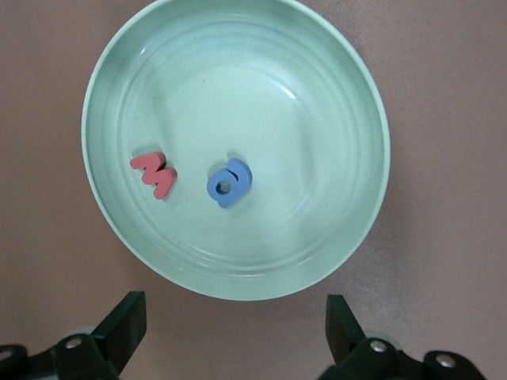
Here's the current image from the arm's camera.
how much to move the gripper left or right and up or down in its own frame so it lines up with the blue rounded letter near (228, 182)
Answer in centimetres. 0.9 left, 6.5 up
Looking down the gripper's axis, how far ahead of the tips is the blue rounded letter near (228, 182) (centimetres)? 5.9
